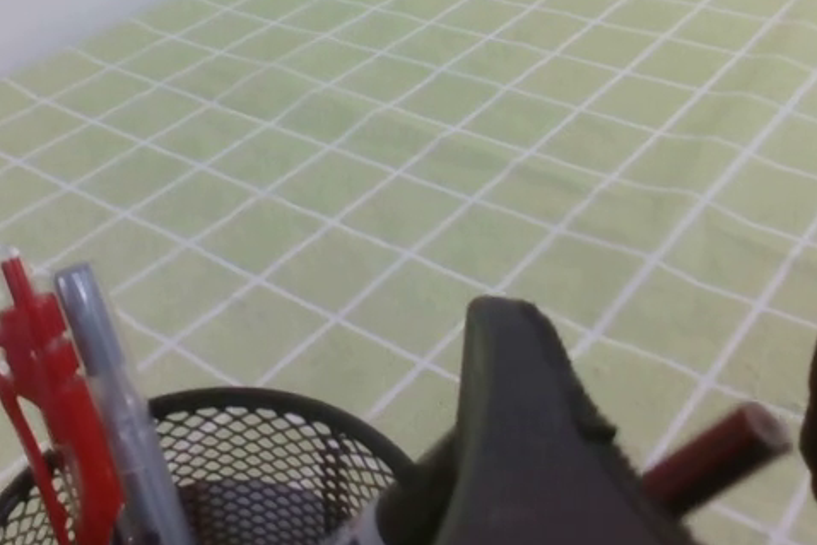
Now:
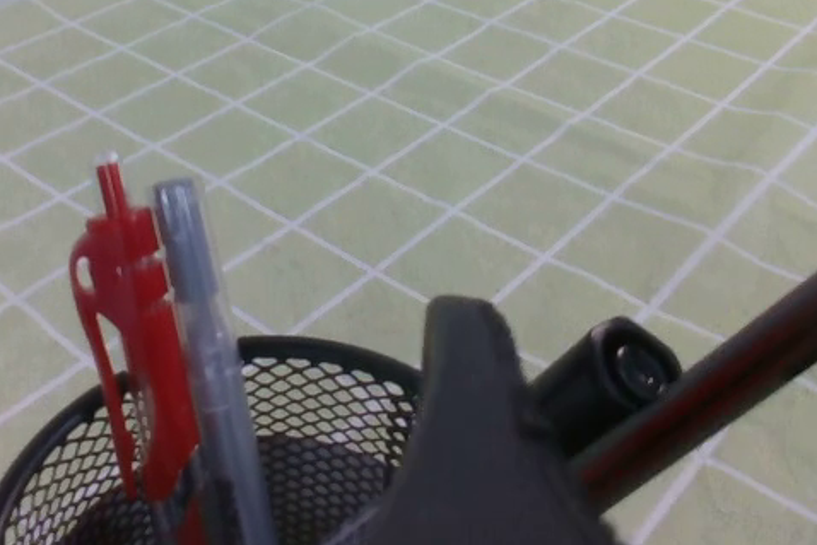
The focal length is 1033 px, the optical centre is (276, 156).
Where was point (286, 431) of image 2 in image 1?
[233, 474]
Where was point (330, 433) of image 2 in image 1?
[273, 473]
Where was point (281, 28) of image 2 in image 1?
[243, 90]
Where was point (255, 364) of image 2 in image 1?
[199, 415]
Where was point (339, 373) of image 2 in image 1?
[274, 417]
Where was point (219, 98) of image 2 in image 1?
[186, 162]
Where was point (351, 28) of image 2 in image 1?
[309, 85]
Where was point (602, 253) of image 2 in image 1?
[548, 284]
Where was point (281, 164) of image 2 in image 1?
[245, 222]
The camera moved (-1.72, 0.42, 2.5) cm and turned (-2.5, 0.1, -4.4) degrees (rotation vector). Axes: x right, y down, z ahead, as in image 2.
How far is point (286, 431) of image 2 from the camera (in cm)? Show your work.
In image 1: (233, 474)
Lens distortion: small
Without the rotation = (233, 474) rotated by (2.5, -0.1, 4.4) degrees = (209, 421)
Disparity in x = 209 − 286 = -77 px
Pixels from centre = 209 − 276 = -67 px
Depth = (focal length × move right − pixels from centre × move ahead) ÷ disparity = (1033 × (-1.72) − (-67) × 2.5) ÷ (-77) = (-1776.76 − (-167.5)) ÷ (-77) = -1609.26 ÷ (-77) = 20.9 cm
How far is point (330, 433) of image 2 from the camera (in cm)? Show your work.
In image 1: (273, 473)
Lens distortion: small
Without the rotation = (273, 473) rotated by (2.5, -0.1, 4.4) degrees = (249, 423)
Disparity in x = 249 − 330 = -81 px
Pixels from centre = 249 − 276 = -27 px
Depth = (focal length × move right − pixels from centre × move ahead) ÷ disparity = (1033 × (-1.72) − (-27) × 2.5) ÷ (-81) = (-1776.76 − (-67.5)) ÷ (-81) = -1709.26 ÷ (-81) = 21.1 cm
